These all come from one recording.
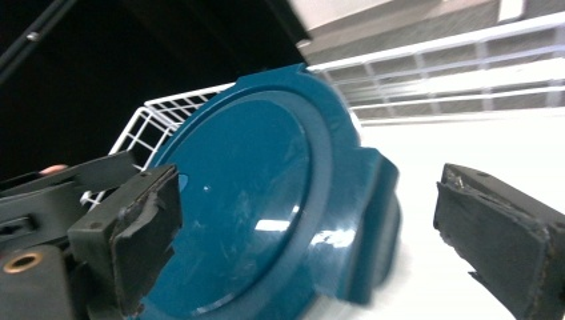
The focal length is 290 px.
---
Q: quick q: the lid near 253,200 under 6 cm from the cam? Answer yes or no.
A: No.
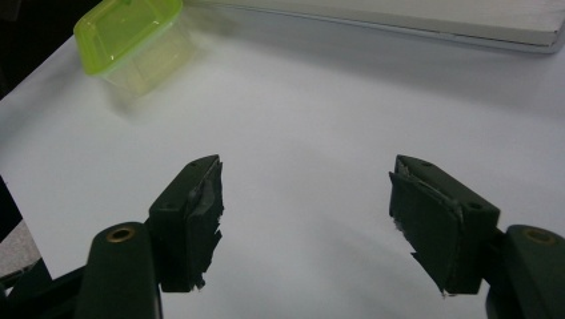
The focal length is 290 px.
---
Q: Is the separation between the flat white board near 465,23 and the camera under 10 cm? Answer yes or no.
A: No.
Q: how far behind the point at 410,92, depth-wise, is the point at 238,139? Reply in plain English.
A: by 3.5 cm
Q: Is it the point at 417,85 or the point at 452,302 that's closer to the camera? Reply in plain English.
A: The point at 452,302, I think.
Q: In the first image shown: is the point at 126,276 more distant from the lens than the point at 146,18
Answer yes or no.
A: No.
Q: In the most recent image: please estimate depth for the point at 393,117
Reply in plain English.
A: Roughly 18.7 cm.
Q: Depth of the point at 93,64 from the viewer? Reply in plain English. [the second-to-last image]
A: The camera is 104.6 cm from the point at 93,64.
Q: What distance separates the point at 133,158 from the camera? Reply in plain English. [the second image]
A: It's 26.1 cm away.
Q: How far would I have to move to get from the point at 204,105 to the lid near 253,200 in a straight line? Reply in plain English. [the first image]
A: 9.3 cm or so.
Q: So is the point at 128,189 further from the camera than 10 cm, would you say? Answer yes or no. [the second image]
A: Yes.
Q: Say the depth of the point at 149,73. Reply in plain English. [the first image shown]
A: The camera is 122.1 cm from the point at 149,73.
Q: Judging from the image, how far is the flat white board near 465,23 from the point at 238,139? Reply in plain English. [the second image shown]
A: They're about 17.2 cm apart.
